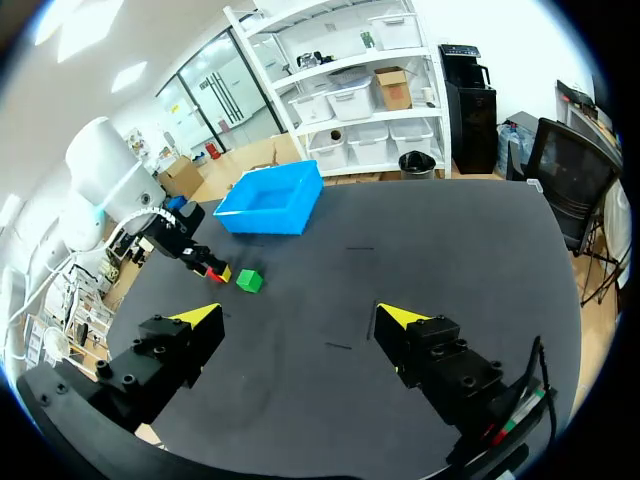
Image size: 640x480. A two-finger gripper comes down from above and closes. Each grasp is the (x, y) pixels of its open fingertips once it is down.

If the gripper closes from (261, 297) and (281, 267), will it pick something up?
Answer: No

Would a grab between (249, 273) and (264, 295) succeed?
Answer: No

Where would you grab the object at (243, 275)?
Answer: [[246, 300], [257, 268]]

